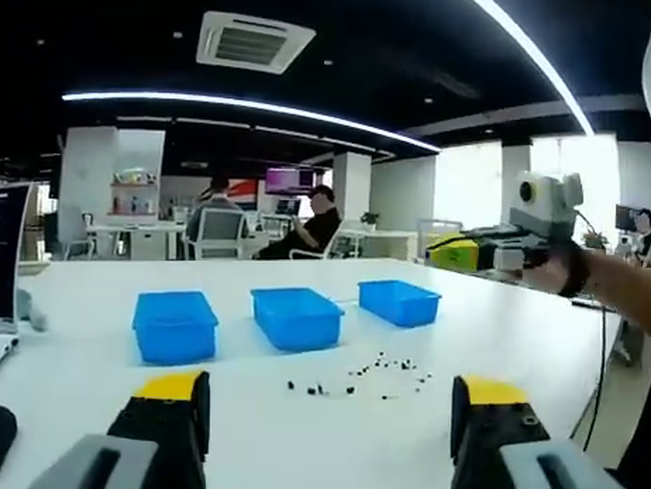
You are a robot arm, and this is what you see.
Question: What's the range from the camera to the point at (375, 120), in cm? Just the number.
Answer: 417

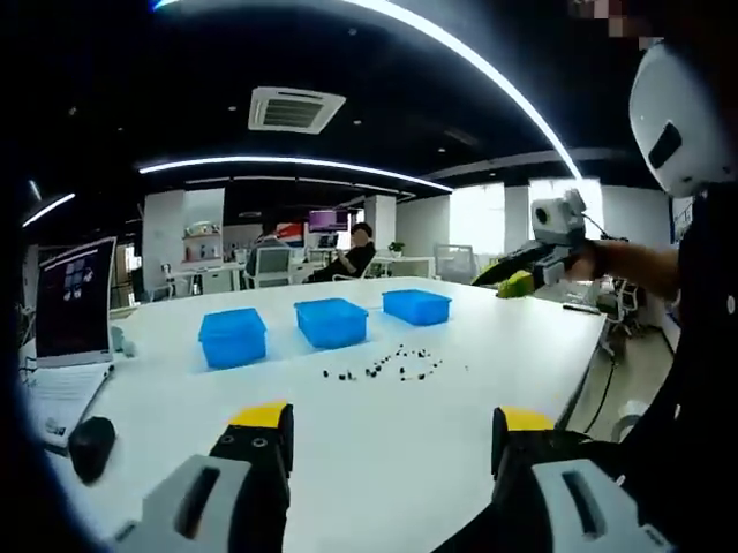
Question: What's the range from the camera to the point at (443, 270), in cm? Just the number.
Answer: 253

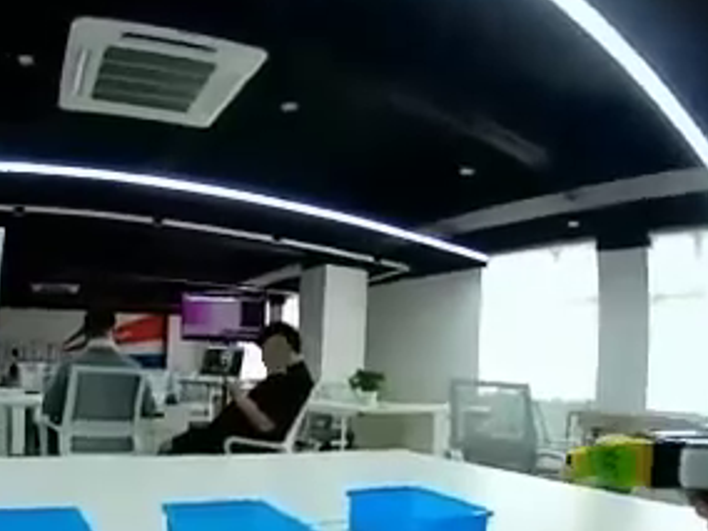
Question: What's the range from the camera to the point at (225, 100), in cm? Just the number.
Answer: 277

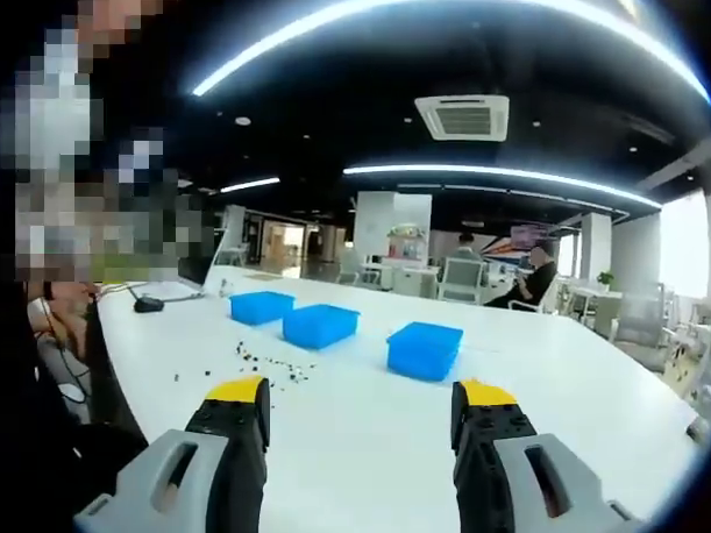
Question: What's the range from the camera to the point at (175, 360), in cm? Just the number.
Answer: 31

